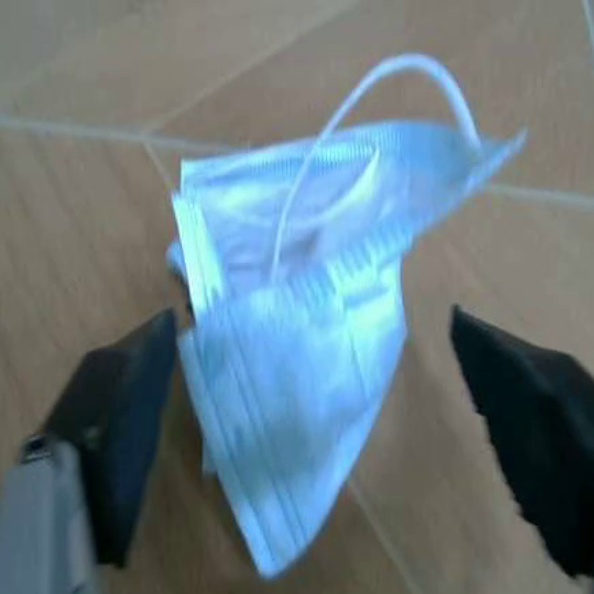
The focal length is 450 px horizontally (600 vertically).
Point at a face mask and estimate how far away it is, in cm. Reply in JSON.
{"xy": [292, 397], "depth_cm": 12.2}
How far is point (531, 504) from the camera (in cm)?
9.5
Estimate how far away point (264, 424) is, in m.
0.121
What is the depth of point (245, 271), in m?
0.152
